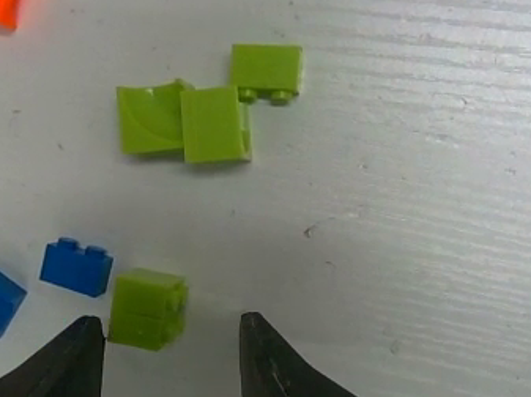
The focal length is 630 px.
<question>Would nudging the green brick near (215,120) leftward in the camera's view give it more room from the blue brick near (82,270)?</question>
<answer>no</answer>
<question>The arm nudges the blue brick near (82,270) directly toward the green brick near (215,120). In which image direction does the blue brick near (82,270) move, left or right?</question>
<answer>right</answer>
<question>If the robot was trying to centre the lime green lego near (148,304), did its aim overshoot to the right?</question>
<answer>yes</answer>
